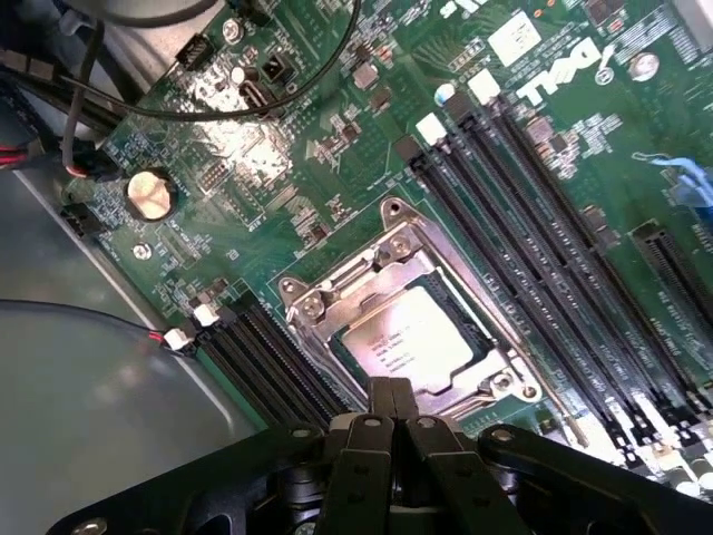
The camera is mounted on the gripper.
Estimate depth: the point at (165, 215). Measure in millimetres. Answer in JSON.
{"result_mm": 188}

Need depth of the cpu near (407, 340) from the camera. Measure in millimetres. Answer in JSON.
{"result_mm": 179}

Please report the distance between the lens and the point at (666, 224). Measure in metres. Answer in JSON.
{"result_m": 0.154}

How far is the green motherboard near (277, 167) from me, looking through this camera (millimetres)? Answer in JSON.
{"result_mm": 176}

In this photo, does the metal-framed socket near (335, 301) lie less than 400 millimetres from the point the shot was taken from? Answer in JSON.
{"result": true}

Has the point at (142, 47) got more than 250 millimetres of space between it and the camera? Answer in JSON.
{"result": false}

